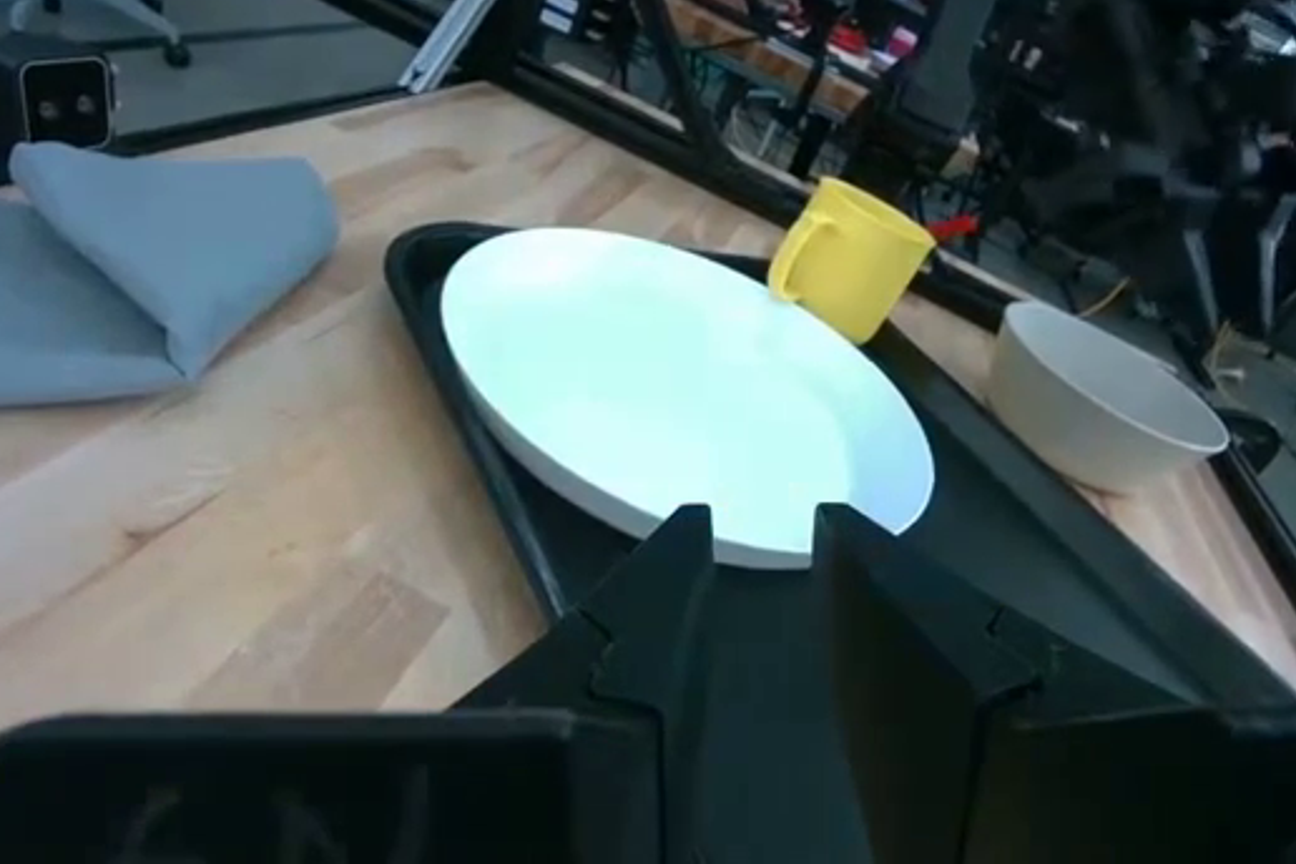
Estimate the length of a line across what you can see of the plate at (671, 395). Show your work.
Actual size ≈ 24.3 cm
Edge pixels: (445, 284), (914, 518)
Apparent size = √((914 - 445)² + (518 - 284)²) = 524 px
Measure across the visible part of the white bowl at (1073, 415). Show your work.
Actual size ≈ 14.1 cm
Edge pixels: (992, 354), (1194, 461)
Apparent size = √((1194 - 992)² + (461 - 354)²) = 229 px
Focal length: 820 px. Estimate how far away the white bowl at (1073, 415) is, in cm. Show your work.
Depth = focal length × actual size / apparent size = 820 × 14.1 / 229 = 50.5 cm
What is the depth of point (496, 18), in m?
0.71
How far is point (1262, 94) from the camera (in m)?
0.40
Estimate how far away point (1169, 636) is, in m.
0.43
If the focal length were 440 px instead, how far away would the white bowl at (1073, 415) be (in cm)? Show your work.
Depth = focal length × actual size / apparent size = 440 × 14.1 / 229 = 27.1 cm
